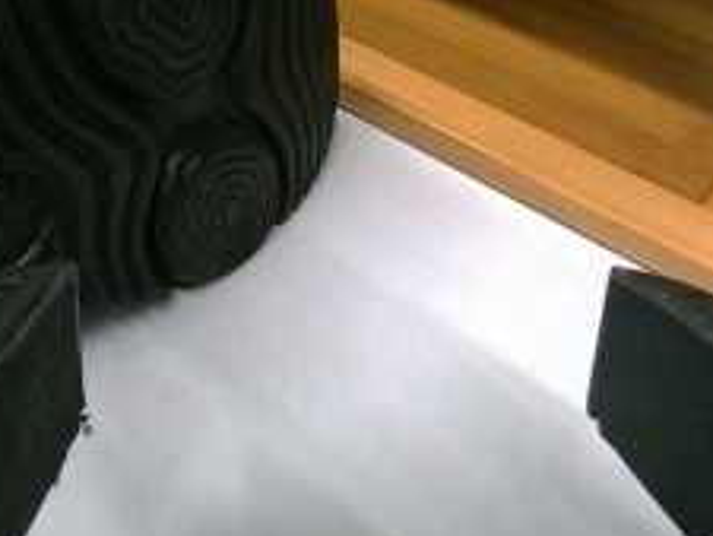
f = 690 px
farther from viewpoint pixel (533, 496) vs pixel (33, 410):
pixel (533, 496)
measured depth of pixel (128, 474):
13 centimeters
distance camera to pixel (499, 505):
14 centimeters
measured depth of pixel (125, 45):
12 centimeters
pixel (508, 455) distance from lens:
15 centimeters
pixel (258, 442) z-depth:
14 centimeters
